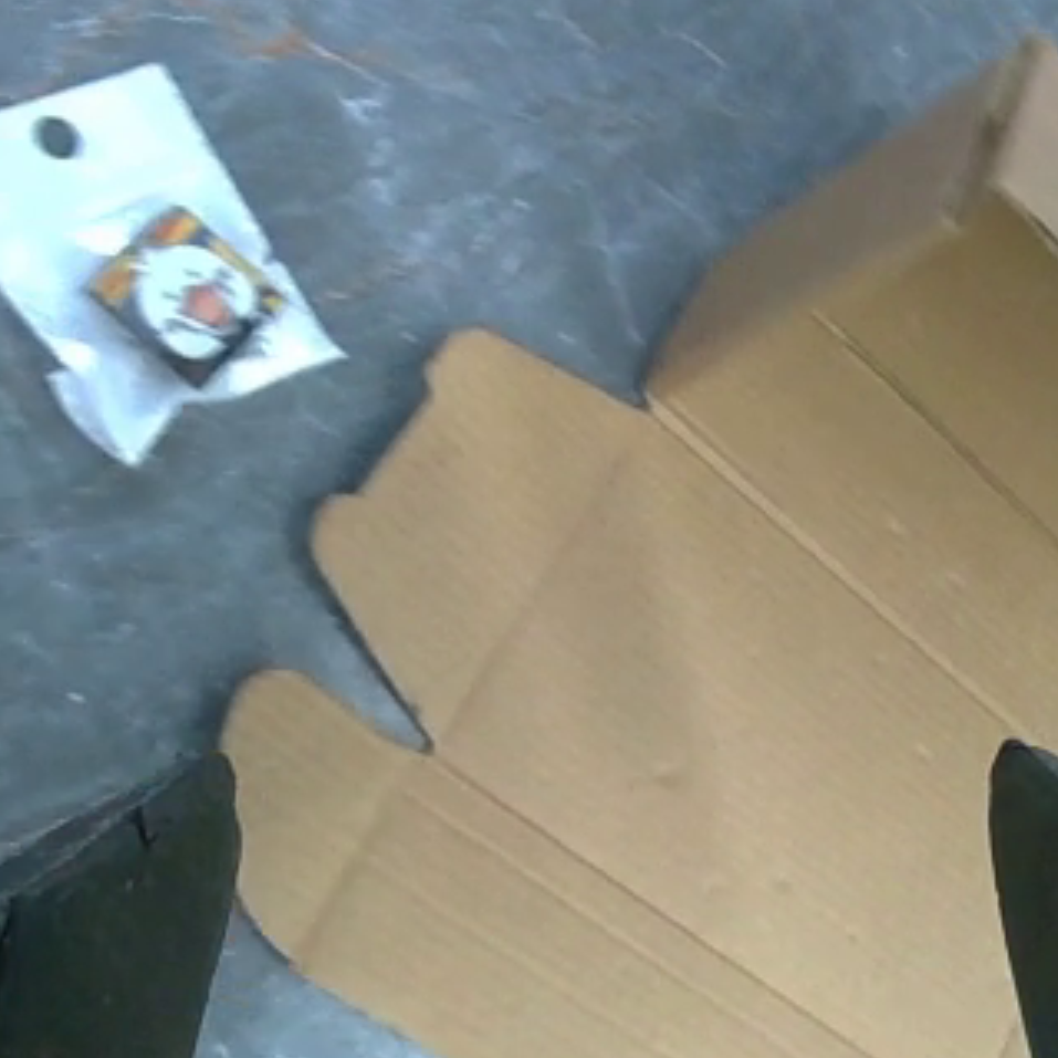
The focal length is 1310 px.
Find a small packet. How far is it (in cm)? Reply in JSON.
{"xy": [94, 203], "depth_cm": 23.4}
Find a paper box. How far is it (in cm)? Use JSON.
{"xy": [986, 465], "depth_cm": 33.2}
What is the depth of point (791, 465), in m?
0.306
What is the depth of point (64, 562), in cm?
23.5
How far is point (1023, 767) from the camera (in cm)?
13.9
